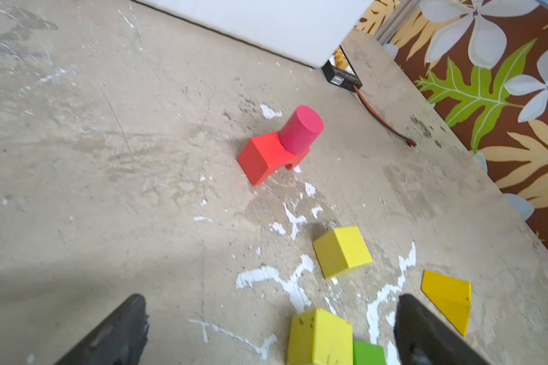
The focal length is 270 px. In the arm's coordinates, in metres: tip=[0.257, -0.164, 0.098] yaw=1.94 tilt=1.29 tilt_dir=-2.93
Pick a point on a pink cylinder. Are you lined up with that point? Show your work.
Pink cylinder: pixel (303, 127)
Where the gripper would land if lowered vertically: (191, 363)
Gap right in the picture: about 0.046 m
Gap up in the picture: about 0.145 m
Picture right, in the arm's axes = (cos(yaw), sin(yaw)) = (cos(1.94), sin(1.94)) = (-0.361, 0.933)
Picture up, in the arm's axes = (-sin(yaw), cos(yaw)) = (-0.933, -0.361)
Move = gap right * picture right + gap up * picture up = 0.046 * (-0.361, 0.933) + 0.145 * (-0.933, -0.361) = (-0.152, -0.009) m
Target = tip + move = (0.257, -0.164) + (-0.152, -0.009) = (0.105, -0.173) m
Distance to move = sqrt((-0.152)^2 + (-0.009)^2) = 0.152 m
Lined up (within 0.02 m)? 0.152 >= 0.02, so no
